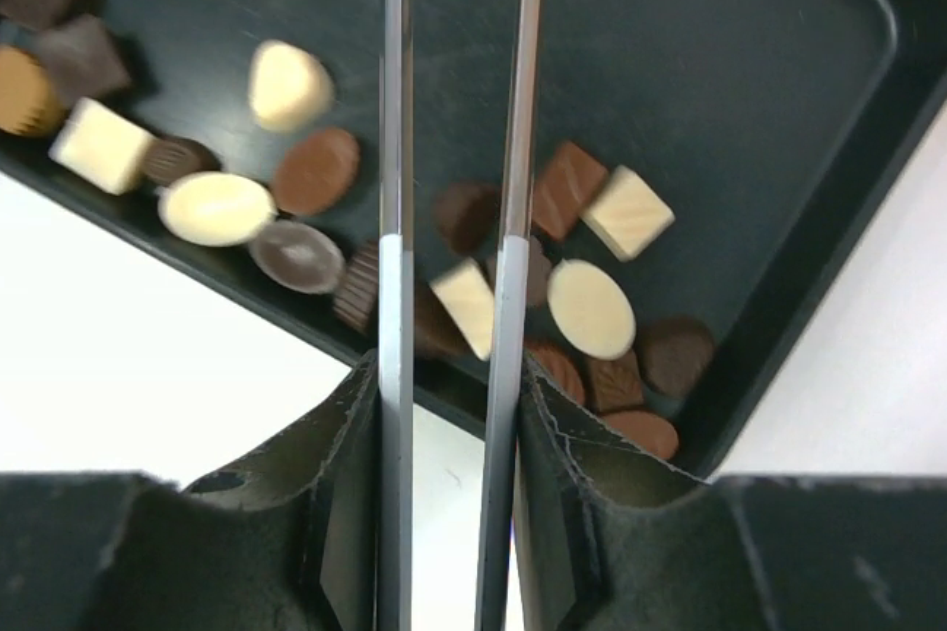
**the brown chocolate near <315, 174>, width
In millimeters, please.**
Around 25 mm.

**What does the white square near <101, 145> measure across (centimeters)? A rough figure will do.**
Around 3 cm.

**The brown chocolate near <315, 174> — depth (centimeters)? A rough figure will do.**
Around 23 cm.

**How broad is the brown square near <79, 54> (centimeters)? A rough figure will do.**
Around 3 cm.

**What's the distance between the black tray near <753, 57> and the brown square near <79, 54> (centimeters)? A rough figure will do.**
Around 26 cm.

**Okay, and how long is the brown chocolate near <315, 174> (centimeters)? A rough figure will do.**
Around 4 cm.

